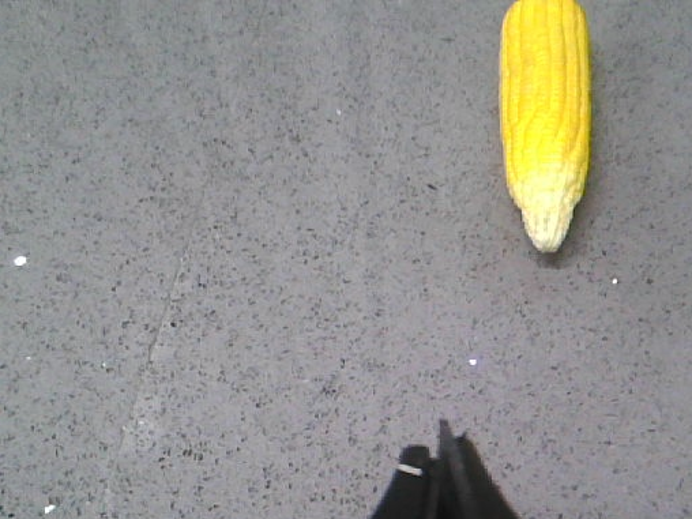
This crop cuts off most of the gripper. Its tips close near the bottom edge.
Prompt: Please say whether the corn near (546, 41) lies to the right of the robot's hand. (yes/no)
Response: Yes.

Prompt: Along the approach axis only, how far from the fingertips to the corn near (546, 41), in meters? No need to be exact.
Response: 0.30 m.

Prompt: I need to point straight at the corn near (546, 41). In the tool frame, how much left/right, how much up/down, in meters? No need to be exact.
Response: Right 0.06 m / up 0.08 m.

